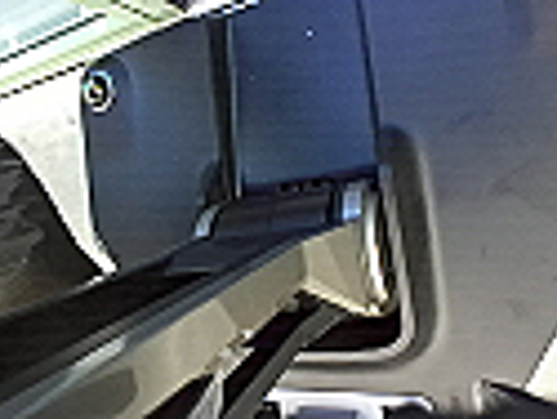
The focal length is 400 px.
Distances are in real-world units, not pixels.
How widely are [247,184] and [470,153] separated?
0.874ft

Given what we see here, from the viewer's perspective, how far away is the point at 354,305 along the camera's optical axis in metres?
0.316

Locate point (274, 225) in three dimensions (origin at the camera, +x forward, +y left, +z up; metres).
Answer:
(0.361, 0.004, -0.014)

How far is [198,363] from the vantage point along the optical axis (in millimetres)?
172

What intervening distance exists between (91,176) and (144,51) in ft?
0.646

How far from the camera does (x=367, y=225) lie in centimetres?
33.7

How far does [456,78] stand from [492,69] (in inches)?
1.22

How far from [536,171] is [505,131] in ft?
0.148

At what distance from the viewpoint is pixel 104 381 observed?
131 millimetres

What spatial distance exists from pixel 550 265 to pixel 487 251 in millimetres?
52

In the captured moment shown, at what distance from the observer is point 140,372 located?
143mm

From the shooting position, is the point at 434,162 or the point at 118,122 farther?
the point at 118,122

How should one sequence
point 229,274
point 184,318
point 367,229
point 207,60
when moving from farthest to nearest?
point 207,60, point 367,229, point 229,274, point 184,318

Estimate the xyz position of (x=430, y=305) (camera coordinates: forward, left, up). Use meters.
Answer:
(0.378, -0.144, -0.091)

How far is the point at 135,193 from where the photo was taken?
575 millimetres

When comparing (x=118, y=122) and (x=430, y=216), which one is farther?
(x=118, y=122)

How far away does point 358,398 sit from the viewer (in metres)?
0.410

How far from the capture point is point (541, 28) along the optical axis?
1.138 ft

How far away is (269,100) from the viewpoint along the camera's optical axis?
50.2 cm

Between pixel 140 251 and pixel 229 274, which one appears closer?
pixel 229 274

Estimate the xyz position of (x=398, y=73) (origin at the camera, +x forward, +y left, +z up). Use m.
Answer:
(0.394, -0.119, 0.135)

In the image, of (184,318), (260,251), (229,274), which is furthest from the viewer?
(260,251)

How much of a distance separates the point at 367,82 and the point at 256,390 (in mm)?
324
